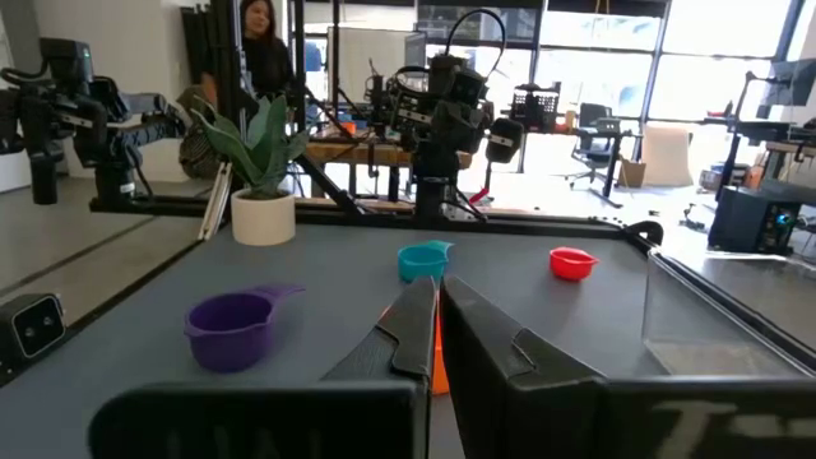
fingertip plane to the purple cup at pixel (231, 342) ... 19.3 centimetres
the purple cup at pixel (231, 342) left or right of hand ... Left
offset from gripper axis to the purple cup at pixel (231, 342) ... Left: 15.9 centimetres, down: 15.6 centimetres
